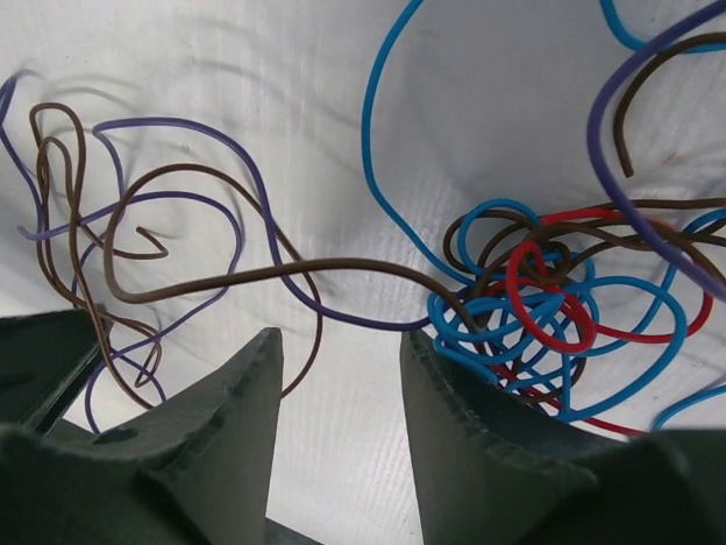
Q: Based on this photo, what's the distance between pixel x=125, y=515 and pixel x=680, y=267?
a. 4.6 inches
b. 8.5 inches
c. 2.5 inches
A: a. 4.6 inches
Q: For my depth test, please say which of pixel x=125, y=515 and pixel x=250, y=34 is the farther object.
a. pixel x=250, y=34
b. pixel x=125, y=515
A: a. pixel x=250, y=34
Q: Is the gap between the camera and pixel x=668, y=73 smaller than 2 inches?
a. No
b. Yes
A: a. No
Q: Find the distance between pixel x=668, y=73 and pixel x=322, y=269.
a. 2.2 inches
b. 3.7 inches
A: b. 3.7 inches
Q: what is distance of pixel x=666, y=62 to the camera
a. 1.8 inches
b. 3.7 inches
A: b. 3.7 inches
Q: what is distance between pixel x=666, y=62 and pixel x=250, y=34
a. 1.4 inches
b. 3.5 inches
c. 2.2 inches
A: b. 3.5 inches
